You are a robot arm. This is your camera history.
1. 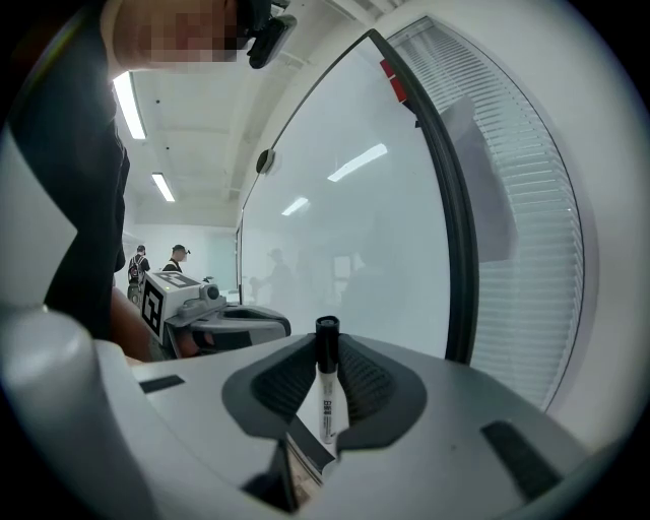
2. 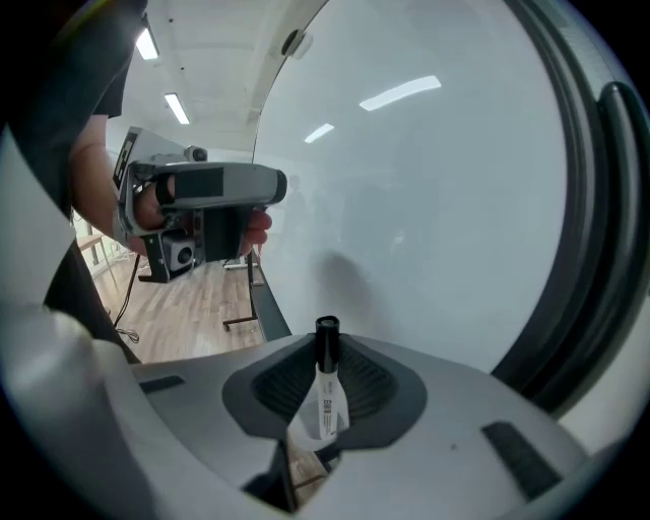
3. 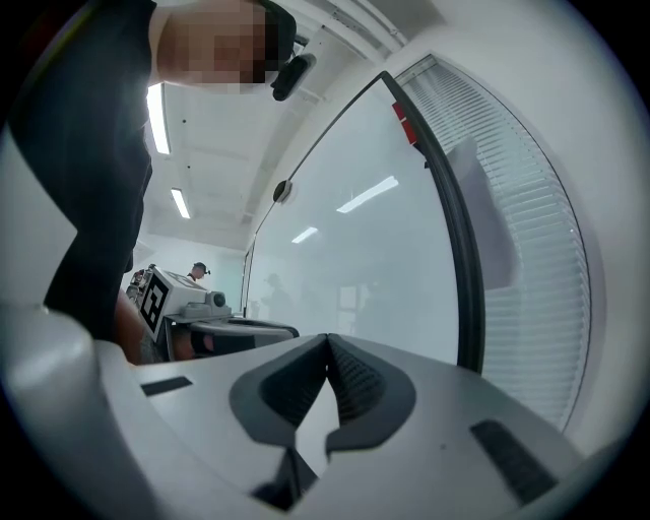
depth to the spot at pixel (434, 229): 13.1 cm
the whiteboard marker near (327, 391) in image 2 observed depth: 10.7 cm
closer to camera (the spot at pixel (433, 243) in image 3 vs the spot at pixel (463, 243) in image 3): the spot at pixel (463, 243) in image 3
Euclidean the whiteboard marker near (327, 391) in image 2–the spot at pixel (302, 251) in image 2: 19.8 cm
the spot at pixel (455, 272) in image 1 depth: 9.6 cm
